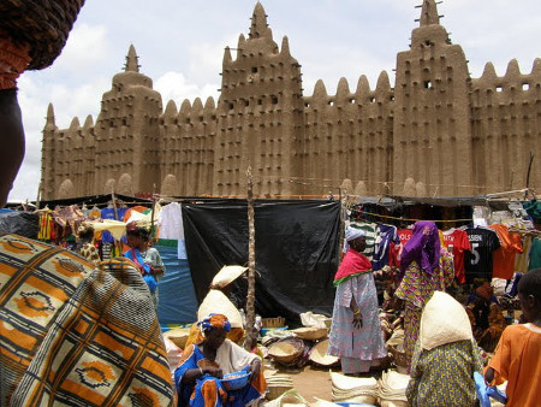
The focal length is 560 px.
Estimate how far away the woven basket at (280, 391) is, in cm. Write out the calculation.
Endpoints: (267, 400), (292, 385)
Real span: about 31.9 cm
Span in the image = sqrt((292 - 267)^2 + (400 - 385)^2) = 29 px
Depth = focal length * real span / span in the image = 560 * 31.9 / 29 = 616.0 cm
